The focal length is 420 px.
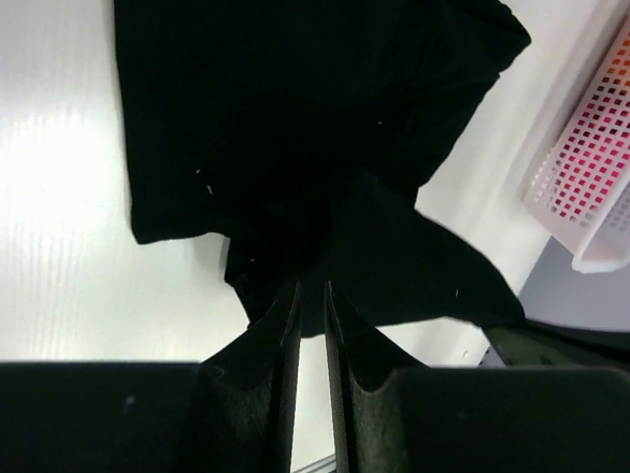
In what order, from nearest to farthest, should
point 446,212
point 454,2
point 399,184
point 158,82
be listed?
point 158,82
point 454,2
point 399,184
point 446,212

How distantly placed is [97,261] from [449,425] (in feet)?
0.94

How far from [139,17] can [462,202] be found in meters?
0.38

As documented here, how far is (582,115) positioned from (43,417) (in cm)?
59.6

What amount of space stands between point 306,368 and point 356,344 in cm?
40.8

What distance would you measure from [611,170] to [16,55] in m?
0.53

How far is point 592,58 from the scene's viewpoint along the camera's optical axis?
483mm

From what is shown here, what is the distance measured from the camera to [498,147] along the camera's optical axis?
0.47m

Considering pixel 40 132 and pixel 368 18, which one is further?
pixel 368 18

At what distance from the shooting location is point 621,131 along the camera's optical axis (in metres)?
0.45

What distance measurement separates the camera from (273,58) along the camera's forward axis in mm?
260

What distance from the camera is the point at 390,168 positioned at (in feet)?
1.17

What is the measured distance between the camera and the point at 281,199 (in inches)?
12.16

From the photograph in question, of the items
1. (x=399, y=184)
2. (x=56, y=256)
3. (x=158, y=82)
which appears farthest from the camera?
(x=399, y=184)

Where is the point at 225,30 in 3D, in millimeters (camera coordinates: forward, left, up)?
(236, 51, 116)

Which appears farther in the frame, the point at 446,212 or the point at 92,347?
the point at 446,212

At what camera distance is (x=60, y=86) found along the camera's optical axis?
8.52 inches

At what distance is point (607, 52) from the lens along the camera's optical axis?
1.616ft

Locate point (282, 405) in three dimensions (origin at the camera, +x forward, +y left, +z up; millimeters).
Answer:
(62, 5, -25)

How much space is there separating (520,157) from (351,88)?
0.991 ft

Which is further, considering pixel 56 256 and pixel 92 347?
pixel 92 347

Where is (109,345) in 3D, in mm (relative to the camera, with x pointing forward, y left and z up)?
(313, 152, -81)

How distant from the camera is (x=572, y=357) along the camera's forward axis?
24.4 cm
